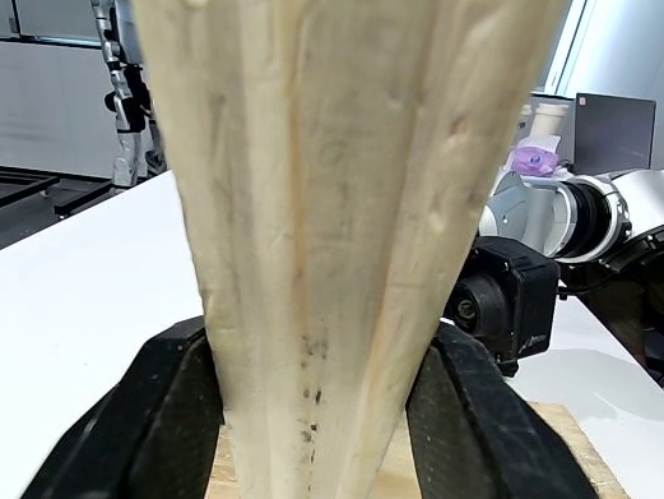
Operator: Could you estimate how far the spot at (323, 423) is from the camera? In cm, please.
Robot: approx. 7.6 centimeters
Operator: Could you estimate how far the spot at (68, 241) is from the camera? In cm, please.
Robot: approx. 47.3 centimeters
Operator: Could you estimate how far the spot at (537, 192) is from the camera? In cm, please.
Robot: approx. 28.1 centimeters
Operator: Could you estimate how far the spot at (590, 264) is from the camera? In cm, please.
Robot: approx. 29.8 centimeters
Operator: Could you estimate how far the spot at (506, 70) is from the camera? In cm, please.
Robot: approx. 4.8 centimeters
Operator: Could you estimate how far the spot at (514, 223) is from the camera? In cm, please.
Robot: approx. 27.6 centimeters
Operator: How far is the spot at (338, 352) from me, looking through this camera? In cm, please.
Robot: approx. 6.6 centimeters
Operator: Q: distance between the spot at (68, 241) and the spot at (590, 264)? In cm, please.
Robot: approx. 54.9 centimeters
